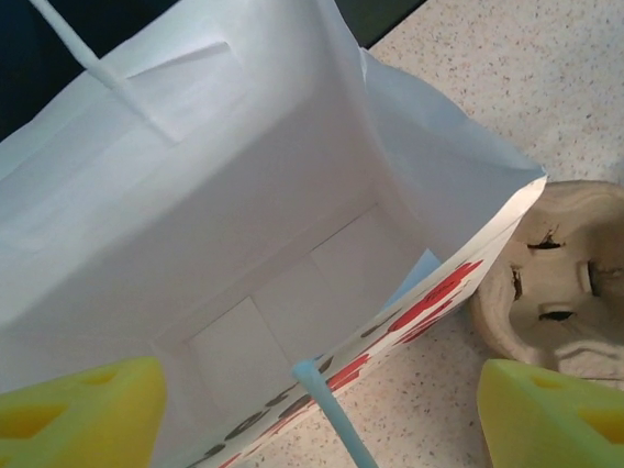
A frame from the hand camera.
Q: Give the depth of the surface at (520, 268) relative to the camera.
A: approx. 0.275 m
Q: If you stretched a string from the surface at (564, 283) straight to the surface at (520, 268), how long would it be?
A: approx. 0.027 m
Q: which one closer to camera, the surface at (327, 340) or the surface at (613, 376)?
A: the surface at (613, 376)
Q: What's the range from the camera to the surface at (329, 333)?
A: approx. 0.351 m
